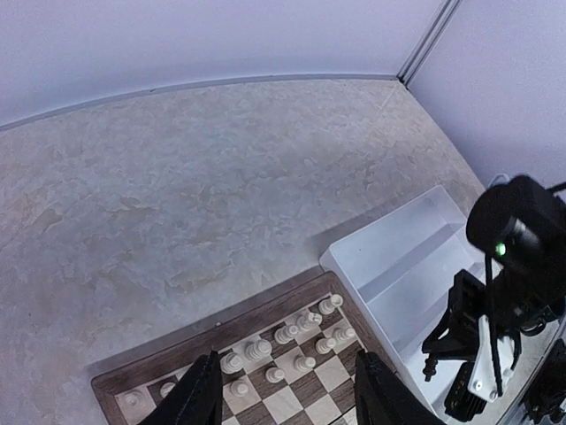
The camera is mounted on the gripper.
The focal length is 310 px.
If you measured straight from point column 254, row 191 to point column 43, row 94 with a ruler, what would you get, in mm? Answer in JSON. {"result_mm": 386}
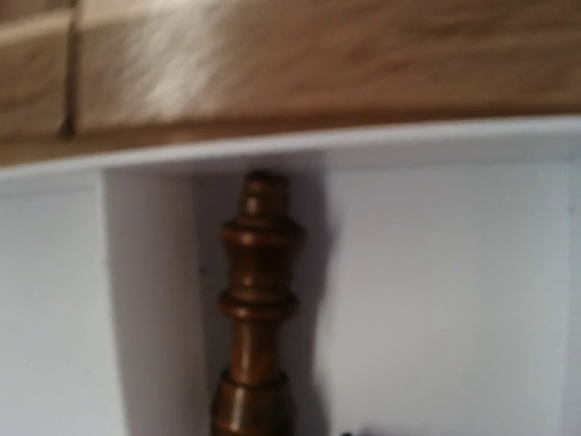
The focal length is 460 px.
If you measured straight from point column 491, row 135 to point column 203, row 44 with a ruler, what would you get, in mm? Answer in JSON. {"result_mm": 46}
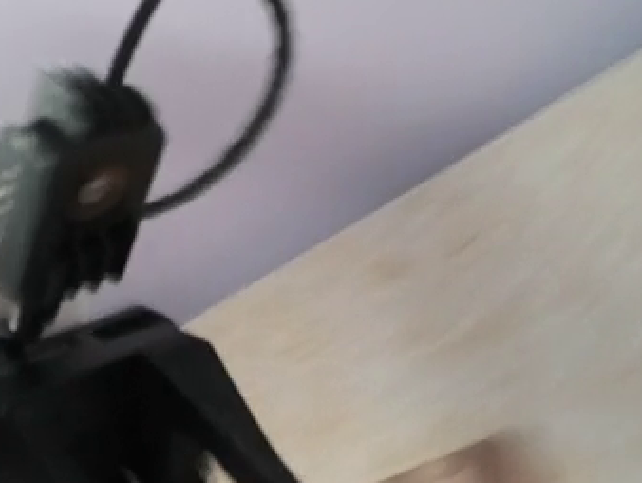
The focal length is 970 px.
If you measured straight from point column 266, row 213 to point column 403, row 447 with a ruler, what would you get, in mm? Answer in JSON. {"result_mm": 320}
